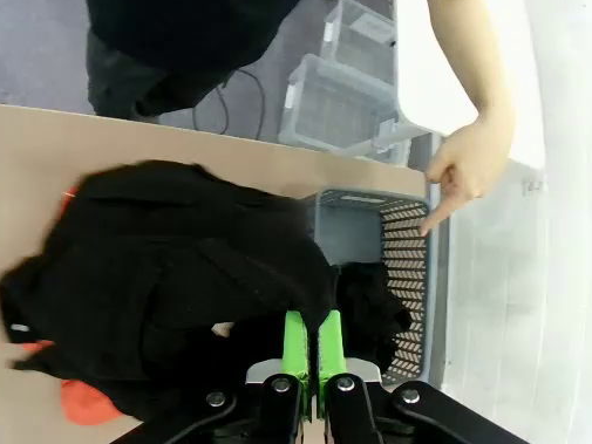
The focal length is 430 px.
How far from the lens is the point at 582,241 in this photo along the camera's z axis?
1.373 metres

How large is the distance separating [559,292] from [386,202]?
1.211 m

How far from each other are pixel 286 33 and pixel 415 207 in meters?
1.332

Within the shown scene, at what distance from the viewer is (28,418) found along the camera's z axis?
18.87 inches

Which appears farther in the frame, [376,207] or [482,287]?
[482,287]

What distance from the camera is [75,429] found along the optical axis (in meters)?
0.511

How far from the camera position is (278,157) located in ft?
2.271

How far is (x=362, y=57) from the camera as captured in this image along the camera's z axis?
1905 millimetres

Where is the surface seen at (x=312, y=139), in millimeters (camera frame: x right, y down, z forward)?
(64, -322, 1646)

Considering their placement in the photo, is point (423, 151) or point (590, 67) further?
point (423, 151)

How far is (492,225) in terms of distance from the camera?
5.886ft

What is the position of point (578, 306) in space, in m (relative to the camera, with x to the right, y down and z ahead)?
(1.076, 0.336, 1.351)

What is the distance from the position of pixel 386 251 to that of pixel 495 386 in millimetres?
1320

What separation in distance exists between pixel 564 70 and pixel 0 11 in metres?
2.272

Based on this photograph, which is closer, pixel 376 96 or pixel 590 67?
pixel 590 67

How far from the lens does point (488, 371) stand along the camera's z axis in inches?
66.55

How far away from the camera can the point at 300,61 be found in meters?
1.752
